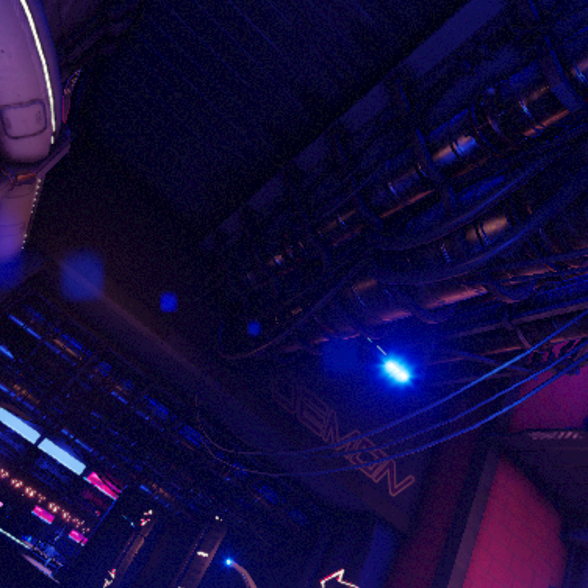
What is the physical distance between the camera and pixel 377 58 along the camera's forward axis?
8.73 m

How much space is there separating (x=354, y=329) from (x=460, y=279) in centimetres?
271

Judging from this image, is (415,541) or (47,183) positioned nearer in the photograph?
(47,183)

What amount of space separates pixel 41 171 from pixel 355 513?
1421cm

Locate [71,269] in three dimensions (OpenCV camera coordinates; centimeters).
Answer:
(-571, -61, 1207)

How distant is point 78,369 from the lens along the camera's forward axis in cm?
1510

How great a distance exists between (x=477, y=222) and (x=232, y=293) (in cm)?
734

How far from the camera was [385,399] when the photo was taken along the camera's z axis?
1710cm

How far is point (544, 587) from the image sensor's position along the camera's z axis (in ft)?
51.9

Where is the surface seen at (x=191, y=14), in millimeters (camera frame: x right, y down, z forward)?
(-1980, -5197, 9431)

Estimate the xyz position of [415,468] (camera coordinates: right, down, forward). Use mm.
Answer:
(3805, 5736, 16867)

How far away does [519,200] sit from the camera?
7.50 meters

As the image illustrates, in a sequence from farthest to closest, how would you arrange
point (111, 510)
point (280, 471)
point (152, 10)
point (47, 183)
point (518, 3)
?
1. point (111, 510)
2. point (280, 471)
3. point (47, 183)
4. point (152, 10)
5. point (518, 3)

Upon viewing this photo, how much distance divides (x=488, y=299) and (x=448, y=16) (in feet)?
37.7

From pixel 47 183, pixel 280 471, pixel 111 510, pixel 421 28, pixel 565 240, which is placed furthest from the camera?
pixel 111 510

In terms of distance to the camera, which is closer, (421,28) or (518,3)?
(518,3)

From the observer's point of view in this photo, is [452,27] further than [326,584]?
No

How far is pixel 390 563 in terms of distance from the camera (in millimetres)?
15490

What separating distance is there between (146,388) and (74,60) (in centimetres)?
984

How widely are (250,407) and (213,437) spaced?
4266mm

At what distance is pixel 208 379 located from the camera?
44.0 feet

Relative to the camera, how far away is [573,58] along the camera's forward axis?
661cm

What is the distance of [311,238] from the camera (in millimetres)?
10510
